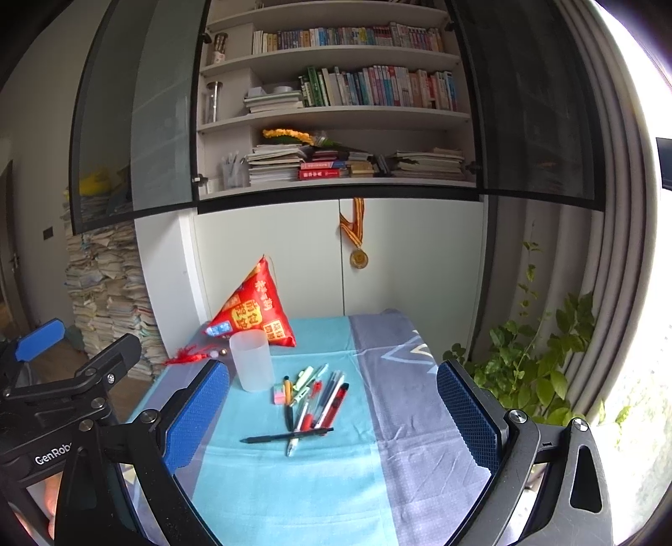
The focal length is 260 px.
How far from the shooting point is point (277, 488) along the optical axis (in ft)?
0.818

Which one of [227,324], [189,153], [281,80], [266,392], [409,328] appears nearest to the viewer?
[266,392]

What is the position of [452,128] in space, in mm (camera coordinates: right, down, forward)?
(502, -670, 860)

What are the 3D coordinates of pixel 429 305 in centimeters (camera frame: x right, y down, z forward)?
(35.8, 7.1, 92.2)

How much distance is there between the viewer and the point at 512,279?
75.1 cm

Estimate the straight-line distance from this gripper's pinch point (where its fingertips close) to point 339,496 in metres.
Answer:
0.243

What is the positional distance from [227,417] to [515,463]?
428mm

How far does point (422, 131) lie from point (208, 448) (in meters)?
1.305

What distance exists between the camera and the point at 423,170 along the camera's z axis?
0.869m

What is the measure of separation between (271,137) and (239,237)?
1.294ft

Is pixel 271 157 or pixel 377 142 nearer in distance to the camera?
pixel 271 157

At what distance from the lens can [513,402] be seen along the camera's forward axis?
19.55 inches

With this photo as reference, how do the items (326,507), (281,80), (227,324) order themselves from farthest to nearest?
(281,80) → (227,324) → (326,507)

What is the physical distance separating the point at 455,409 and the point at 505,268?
92.4 centimetres

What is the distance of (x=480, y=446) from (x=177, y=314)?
3.423 feet

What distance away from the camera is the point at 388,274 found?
880mm

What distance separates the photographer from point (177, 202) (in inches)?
27.72

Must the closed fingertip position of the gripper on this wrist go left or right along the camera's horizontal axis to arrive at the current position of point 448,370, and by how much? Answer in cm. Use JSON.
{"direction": "right", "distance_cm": 4.7}

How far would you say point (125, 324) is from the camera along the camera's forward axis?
1007 millimetres

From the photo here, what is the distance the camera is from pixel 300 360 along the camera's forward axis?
0.523m

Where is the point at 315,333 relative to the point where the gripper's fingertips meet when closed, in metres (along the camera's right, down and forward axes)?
(-0.045, 0.077, 0.497)

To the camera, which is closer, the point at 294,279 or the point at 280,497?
the point at 280,497

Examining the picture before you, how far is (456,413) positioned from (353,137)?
45.38 inches

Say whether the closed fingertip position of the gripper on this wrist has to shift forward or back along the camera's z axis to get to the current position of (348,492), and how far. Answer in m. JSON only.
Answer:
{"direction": "forward", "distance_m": 0.115}

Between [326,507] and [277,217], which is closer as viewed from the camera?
[326,507]

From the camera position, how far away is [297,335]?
620 millimetres

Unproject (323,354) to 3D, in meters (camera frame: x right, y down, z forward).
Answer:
(-0.022, 0.143, 0.539)
